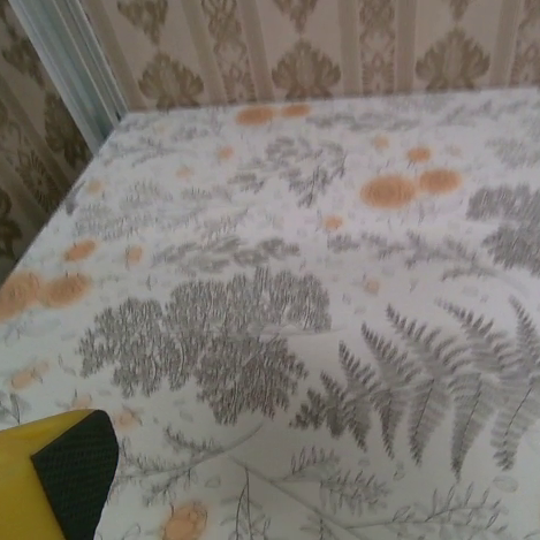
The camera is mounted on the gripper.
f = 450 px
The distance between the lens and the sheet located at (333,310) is 27cm.
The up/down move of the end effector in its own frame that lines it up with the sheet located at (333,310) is 7cm down.
